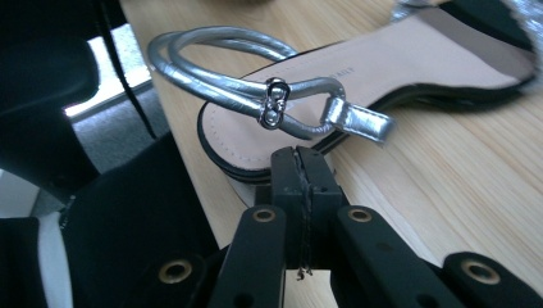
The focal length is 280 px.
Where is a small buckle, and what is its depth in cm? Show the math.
Location: (278, 89)
Edges: (268, 129), (280, 79)
Size in pixels = √((280 − 268)² + (129 − 79)²) = 51 px
Physical size ≈ 1.6 cm
Depth = focal length × physical size ÷ size in pixels = 280 × 1.6 ÷ 51 = 8.8 cm
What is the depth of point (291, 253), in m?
0.078
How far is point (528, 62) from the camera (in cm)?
16.2
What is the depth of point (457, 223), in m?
0.137
